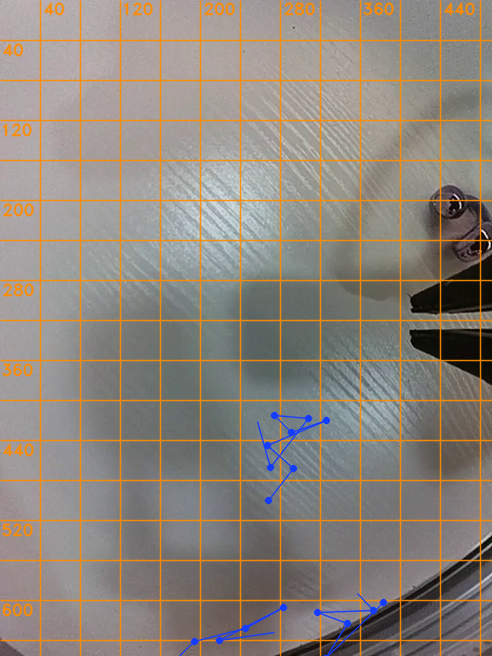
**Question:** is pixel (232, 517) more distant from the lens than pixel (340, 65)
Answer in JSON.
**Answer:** {"estimate": true}

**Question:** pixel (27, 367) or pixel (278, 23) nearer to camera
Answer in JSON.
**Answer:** {"estimate": "pixel (278, 23)"}

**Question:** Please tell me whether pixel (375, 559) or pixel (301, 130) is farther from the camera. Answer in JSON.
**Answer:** {"estimate": "pixel (375, 559)"}

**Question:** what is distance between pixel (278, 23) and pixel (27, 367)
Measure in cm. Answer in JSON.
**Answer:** {"estimate_cm": 17.7}

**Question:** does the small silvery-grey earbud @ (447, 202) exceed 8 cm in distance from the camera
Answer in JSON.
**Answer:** {"estimate": true}

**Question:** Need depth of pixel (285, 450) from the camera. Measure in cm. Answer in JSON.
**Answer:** {"estimate_cm": 13.0}

